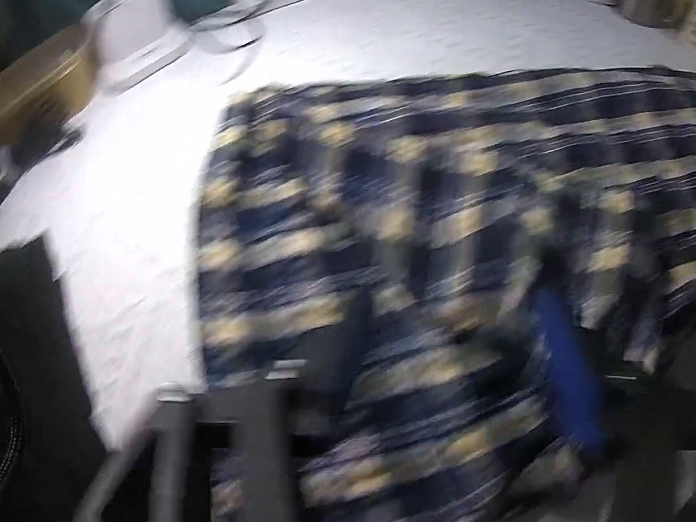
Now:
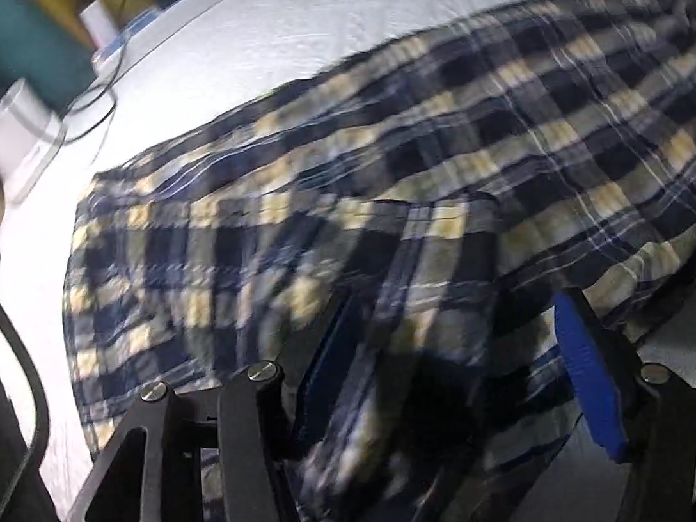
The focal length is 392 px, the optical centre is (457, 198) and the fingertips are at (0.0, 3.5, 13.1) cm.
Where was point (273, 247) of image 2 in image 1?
[488, 188]
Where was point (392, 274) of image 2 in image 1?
[587, 223]
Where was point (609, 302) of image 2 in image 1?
out of view
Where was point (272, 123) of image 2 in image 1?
[465, 99]
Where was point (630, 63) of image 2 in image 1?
out of view
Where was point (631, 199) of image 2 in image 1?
out of view
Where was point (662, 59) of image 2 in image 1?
out of view
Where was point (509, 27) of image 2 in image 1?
[643, 85]
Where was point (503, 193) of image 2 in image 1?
[642, 195]
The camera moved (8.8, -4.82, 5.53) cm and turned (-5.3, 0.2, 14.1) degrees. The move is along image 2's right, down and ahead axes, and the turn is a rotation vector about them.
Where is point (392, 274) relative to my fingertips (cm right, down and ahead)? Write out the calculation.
Same point in image 1: (587, 223)
Lens distortion: small
With the camera's turn undone = (587, 223) rotated by (5.3, -0.2, -14.1) degrees = (584, 155)
Shift in x = 584 - 392 = 192 px
Pixels from centre = 584 - 457 = 127 px
Depth = (focal length * move right - pixels from centre * move ahead) / shift = (392 * 8.8 - 127 * 5.53) / 192 = (3449.6 - 702.31) / 192 = 2747.29 / 192 = 14.3 cm
Right of the camera = (x - centre x) * depth / focal length = (392 - 457) * 14.3 / 392 = -2.4 cm
Down from the camera = (y - centre y) * depth / focal length = (274 - 198) * 14.3 / 392 = 2.8 cm
Offset = (right, down, depth) - fingertips = (-2.4, 2.8, 14.3) - (0.0, 3.5, 13.1) = (-2.4, -0.7, 1.2) cm
Is that point where the fingertips would close? maybe
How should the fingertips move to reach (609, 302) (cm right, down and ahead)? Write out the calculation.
Same point in image 1: out of view, so can't triangulate
Estimated depth: about 12.6 cm
Right of the camera: about 5.3 cm
Down from the camera: about 3.6 cm
Offset = (right, down, depth) - fingertips = (5.3, 3.6, 12.6) - (0.0, 3.5, 13.1) = (5.3, 0.1, -0.5) cm
Is that point where the fingertips would close? no
